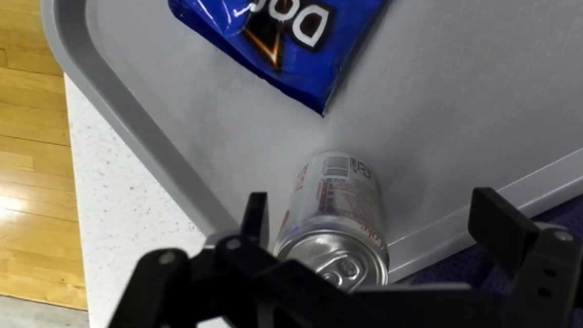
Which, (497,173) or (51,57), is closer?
(497,173)

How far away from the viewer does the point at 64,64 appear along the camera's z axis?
244 mm

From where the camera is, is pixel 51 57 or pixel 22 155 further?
pixel 22 155

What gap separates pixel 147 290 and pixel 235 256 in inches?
0.98

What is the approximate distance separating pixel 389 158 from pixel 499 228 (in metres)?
0.124

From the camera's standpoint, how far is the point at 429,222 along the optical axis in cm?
27.1

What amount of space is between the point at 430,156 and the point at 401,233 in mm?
63

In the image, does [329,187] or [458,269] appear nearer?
[329,187]

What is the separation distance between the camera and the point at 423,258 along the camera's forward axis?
0.885 ft

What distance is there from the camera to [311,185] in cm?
21.3

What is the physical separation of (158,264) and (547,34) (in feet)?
0.790

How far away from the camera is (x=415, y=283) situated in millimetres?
270

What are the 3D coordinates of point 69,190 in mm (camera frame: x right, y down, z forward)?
(-791, 95, 1360)

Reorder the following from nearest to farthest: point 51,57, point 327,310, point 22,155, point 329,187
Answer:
point 327,310, point 329,187, point 51,57, point 22,155

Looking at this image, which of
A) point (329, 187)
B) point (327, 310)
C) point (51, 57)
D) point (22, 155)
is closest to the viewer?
point (327, 310)

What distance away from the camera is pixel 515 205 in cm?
25.2

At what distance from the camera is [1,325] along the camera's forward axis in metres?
1.681

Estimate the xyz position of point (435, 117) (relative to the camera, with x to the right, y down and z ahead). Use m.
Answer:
(0.093, -0.030, 0.243)

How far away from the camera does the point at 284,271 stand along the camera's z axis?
0.095 meters

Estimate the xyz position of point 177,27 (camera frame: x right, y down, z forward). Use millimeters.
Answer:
(-73, -88, 245)

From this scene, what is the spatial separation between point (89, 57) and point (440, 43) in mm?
223

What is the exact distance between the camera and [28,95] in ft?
4.087
